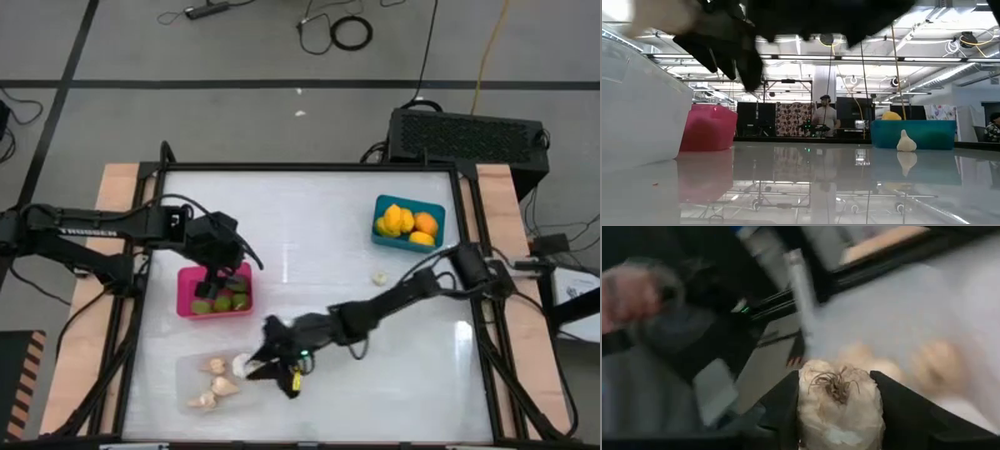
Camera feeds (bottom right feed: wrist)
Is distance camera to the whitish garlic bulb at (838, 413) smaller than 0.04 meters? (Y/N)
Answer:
N.
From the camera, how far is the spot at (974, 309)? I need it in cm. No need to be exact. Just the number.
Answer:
24
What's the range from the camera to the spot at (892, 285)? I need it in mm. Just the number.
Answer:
352
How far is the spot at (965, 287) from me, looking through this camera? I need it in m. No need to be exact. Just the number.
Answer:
0.26
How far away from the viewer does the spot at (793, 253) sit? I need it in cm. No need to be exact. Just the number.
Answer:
40
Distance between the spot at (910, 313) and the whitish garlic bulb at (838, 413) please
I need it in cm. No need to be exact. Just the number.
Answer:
25
